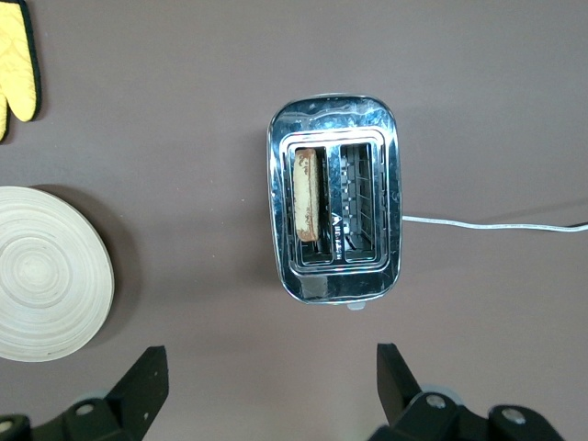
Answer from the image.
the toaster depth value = 16 inches.
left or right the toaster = Right.
